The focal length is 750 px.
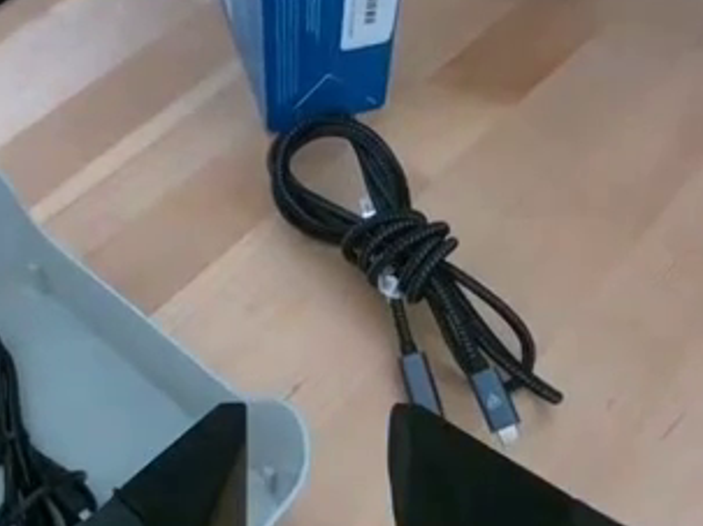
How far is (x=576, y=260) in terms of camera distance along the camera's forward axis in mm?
375

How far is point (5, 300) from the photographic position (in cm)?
33.4

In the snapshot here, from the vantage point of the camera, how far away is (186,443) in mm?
86

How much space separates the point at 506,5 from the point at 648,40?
0.269 ft

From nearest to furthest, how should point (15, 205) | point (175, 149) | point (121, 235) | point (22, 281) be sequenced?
point (15, 205), point (22, 281), point (121, 235), point (175, 149)

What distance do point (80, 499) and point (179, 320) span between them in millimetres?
95

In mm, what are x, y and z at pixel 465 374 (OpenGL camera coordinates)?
(45, -46, -312)

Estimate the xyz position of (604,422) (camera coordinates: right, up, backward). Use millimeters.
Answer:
(104, -68, -329)

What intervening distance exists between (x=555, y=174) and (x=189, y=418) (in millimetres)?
224

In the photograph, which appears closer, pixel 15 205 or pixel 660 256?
pixel 15 205

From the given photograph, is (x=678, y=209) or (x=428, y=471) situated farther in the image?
(x=678, y=209)

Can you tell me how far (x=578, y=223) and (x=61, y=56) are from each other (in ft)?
1.004

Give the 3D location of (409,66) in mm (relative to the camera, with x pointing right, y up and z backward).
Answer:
(31, 112, -446)

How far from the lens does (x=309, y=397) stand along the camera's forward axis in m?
0.326

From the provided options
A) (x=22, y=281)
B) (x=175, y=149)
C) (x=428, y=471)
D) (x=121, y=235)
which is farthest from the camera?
(x=175, y=149)

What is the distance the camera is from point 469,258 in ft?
1.222

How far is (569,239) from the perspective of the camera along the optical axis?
0.382 m

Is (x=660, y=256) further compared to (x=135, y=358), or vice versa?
(x=660, y=256)

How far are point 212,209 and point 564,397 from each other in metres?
0.188

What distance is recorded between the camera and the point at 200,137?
0.408 metres

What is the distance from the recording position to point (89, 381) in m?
0.317

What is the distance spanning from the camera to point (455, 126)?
42.0 centimetres

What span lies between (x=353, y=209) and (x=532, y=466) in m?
0.150
